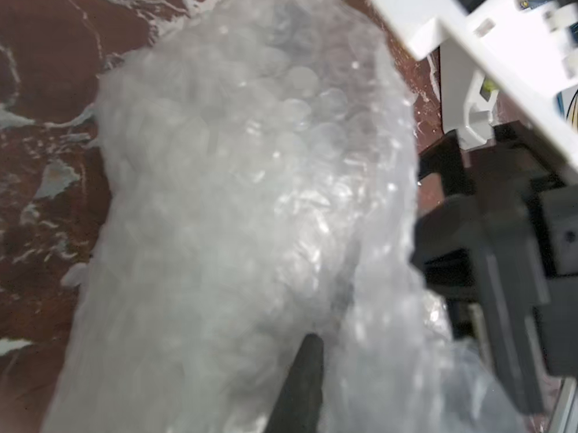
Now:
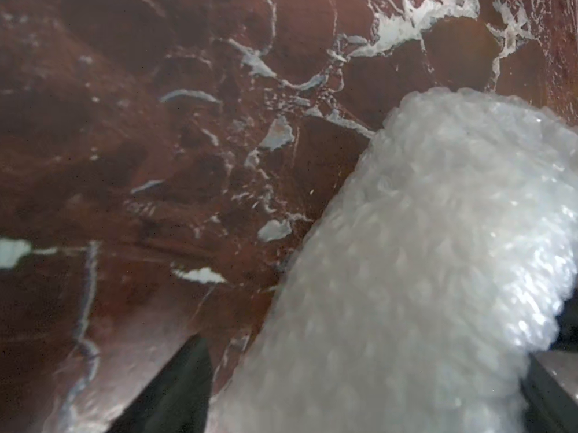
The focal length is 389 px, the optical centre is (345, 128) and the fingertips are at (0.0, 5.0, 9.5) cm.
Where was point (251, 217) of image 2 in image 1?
[46, 270]
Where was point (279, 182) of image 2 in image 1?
[72, 225]
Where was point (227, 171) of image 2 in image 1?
out of view
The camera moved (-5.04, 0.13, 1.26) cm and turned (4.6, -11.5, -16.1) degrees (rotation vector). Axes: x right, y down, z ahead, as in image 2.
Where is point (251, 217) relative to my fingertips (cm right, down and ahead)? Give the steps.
Same point in image 1: (46, 270)
Lens distortion: small
With the camera's turn undone = (46, 270) rotated by (-4.6, 11.5, 16.1) degrees = (122, 215)
Parallax in x = 122 − 251 = -129 px
Pixels from centre = 122 − 345 = -223 px
Depth = (focal length × move right − pixels from centre × move ahead) ÷ parallax = (389 × (-5.04) − (-223) × 1.26) ÷ (-129) = (-1960.56 − (-280.98)) ÷ (-129) = -1679.58 ÷ (-129) = 13.0 cm
Right of the camera ≈ -3.1 cm
Down from the camera ≈ 2.8 cm
Offset = (right, down, depth) − fingertips = (-3.1, 2.8, 13.0) − (0.0, 5.0, 9.5) = (-3.1, -2.2, 3.5) cm
Would the fingertips close on that exact spot? no
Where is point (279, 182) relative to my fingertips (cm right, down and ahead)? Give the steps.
Same point in image 1: (72, 225)
Lens distortion: small
With the camera's turn undone = (72, 225) rotated by (-4.6, 11.5, 16.1) degrees = (154, 183)
Parallax in x = 154 − 279 = -125 px
Pixels from centre = 154 − 345 = -191 px
Depth = (focal length × move right − pixels from centre × move ahead) ÷ parallax = (389 × (-5.04) − (-191) × 1.26) ÷ (-125) = (-1960.56 − (-240.66)) ÷ (-125) = -1719.9 ÷ (-125) = 13.8 cm
Right of the camera = (x − centre x) × depth ÷ focal length = (279 − 345) × 13.8 ÷ 389 = -2.3 cm
Down from the camera = (y − centre y) × depth ÷ focal length = (182 − 128) × 13.8 ÷ 389 = 1.9 cm
Offset = (right, down, depth) − fingertips = (-2.3, 1.9, 13.8) − (0.0, 5.0, 9.5) = (-2.3, -3.1, 4.3) cm
Would the fingertips close on that exact spot? no
